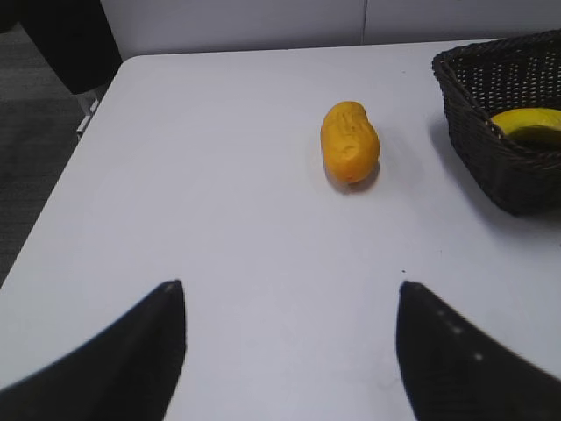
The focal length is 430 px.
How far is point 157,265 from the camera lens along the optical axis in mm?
430

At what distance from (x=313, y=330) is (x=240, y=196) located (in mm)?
179

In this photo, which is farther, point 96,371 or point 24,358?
point 24,358

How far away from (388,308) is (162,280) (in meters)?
0.21

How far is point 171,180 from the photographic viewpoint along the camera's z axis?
20.13 inches

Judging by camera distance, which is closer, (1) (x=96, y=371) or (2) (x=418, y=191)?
(1) (x=96, y=371)

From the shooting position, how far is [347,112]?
485 mm

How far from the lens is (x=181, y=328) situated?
0.12 metres

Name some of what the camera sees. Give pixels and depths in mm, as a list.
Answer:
- banana (530, 125): 452 mm
- stubby orange-yellow fruit (350, 143): 450 mm
- basket (491, 158): 396 mm

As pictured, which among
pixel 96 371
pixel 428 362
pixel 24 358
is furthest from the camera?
pixel 24 358

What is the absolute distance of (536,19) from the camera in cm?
67.3

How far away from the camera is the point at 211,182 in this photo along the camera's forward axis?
502 mm

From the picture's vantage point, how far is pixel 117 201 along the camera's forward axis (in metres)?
0.50

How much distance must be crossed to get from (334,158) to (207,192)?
151mm

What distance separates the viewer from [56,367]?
77 millimetres

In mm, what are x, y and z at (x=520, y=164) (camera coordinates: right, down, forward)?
(195, -28, 357)

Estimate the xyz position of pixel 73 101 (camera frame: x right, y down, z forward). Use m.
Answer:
(-0.916, -0.423, 1.895)

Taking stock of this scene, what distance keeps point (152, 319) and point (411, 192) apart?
40.5 cm
